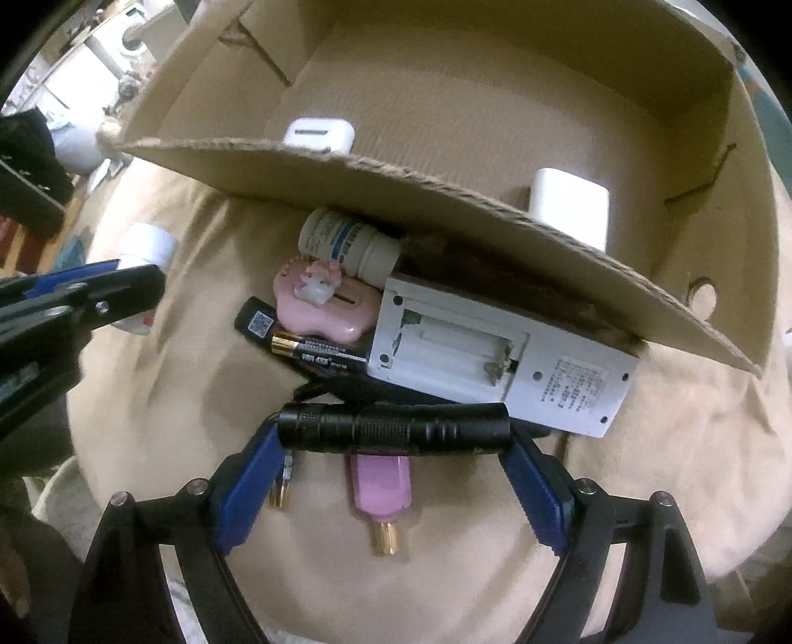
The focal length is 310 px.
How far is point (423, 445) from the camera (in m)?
0.104
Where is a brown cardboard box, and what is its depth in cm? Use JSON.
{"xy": [460, 97], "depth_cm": 13.9}
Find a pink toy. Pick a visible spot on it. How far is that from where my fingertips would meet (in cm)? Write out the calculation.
Where the fingertips would meet: at (396, 427), depth ≈ 12.9 cm
Pink toy: at (322, 302), depth ≈ 13.0 cm
Ahead = object depth - fingertip depth = 13.0 - 12.9 = 0.1 cm
Right of the fingertips ≈ -3.2 cm
Down from the fingertips ≈ -5.4 cm
Distance = √(ahead² + right² + down²) = √(0.1² + (-3.2)² + (-5.4)²) = 6.3 cm
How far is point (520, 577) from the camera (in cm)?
11.5
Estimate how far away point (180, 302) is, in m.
0.147
